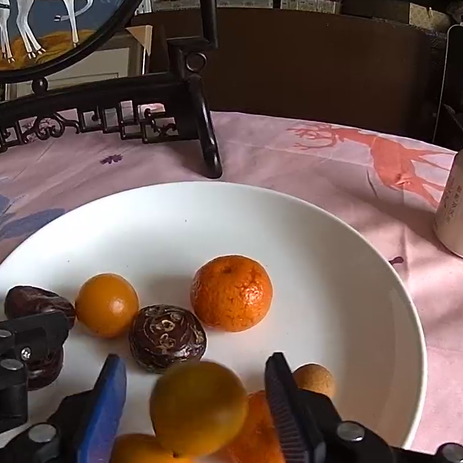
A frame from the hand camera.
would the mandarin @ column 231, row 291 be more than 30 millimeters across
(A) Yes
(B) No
A
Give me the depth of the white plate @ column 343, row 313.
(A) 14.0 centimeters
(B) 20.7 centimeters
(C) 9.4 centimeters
B
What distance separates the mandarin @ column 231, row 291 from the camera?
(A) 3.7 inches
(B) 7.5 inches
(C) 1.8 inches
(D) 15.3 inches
B
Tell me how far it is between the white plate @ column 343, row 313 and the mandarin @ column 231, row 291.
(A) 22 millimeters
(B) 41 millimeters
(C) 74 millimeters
C
